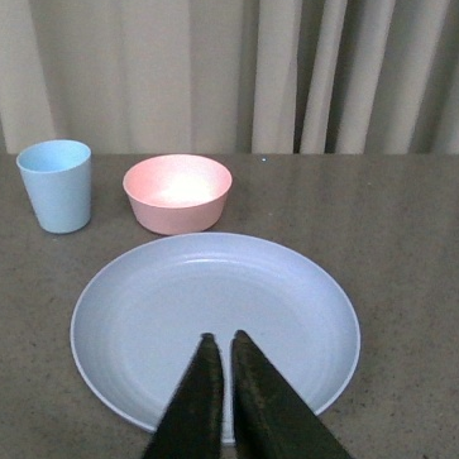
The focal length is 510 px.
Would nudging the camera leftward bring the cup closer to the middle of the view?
Yes

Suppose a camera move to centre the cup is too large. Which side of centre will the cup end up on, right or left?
Right

